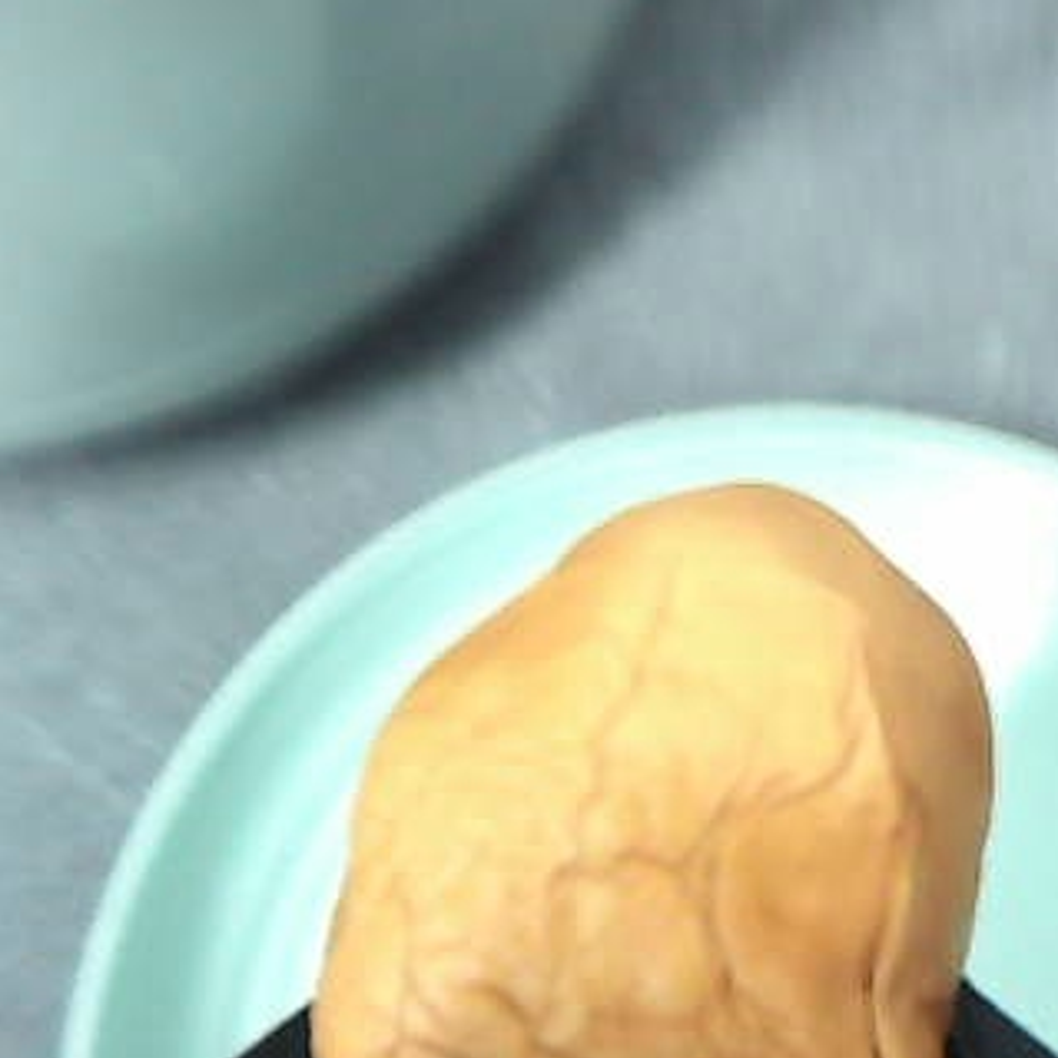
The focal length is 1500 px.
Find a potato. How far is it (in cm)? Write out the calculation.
Pixel: (651, 926)
Edges: (330, 964), (948, 1021)
Size in the image = √((948 − 330)² + (1021 − 964)²) = 621 px
Real size ≈ 4.2 cm
Distance from the camera = focal length × real size ÷ size in the image = 1500 × 4.2 ÷ 621 = 10.1 cm
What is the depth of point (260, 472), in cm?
27.4
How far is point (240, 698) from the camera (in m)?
0.231
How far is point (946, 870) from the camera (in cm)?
10.2
